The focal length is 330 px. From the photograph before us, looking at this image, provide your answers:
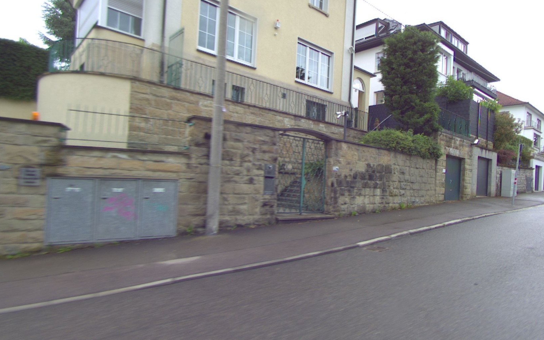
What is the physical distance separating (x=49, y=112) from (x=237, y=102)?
18.7 feet

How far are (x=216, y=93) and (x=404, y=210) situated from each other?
7.78m

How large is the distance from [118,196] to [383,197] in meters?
9.15

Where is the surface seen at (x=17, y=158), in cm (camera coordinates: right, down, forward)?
(-456, -20, 593)

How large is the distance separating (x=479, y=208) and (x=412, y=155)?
3133 mm

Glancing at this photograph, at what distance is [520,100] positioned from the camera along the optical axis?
152 feet

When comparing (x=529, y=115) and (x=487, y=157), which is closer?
(x=487, y=157)

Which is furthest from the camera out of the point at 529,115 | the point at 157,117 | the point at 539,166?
the point at 529,115

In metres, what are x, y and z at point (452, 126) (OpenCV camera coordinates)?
(9.08, -2.08, 16.56)

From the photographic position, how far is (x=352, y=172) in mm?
10958

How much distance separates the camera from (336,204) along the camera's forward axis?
10.4m

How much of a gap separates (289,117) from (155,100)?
18.6ft

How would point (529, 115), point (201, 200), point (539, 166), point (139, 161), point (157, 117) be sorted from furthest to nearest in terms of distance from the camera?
point (529, 115) → point (539, 166) → point (157, 117) → point (201, 200) → point (139, 161)

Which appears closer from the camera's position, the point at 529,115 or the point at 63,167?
the point at 63,167

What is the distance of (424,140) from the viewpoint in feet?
46.0

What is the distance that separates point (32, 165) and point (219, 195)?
3657 mm

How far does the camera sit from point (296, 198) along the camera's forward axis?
1167 centimetres

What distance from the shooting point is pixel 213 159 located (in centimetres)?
757

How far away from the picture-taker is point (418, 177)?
556 inches

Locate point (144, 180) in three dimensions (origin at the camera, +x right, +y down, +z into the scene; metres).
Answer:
(-2.73, 0.21, 7.07)

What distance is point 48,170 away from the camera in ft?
20.3

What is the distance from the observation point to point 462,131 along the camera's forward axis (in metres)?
18.0

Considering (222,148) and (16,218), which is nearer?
(16,218)
